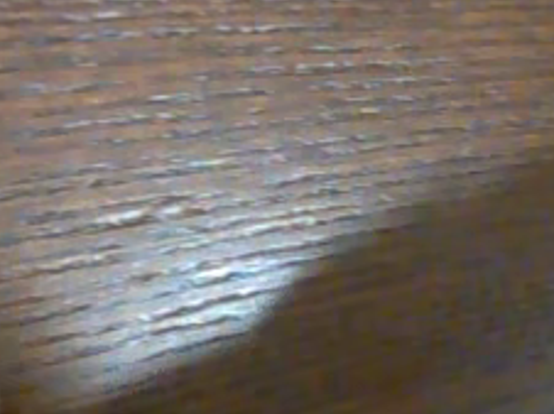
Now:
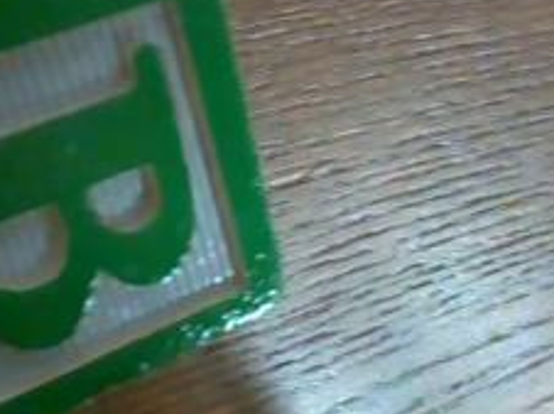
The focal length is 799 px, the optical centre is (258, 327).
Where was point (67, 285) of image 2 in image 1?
out of view
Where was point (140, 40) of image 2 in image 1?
out of view
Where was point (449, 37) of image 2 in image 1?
[357, 53]
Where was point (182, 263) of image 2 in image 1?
out of view
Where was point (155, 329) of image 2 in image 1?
out of view
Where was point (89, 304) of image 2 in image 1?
out of view
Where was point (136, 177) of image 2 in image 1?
out of view
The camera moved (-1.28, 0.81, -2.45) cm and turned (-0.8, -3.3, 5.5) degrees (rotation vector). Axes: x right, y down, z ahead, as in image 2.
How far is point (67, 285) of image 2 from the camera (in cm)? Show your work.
Same point in image 1: out of view, so can't triangulate
Depth: about 5.6 cm
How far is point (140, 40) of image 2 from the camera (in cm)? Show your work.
Same point in image 1: out of view, so can't triangulate
Depth: about 5.3 cm
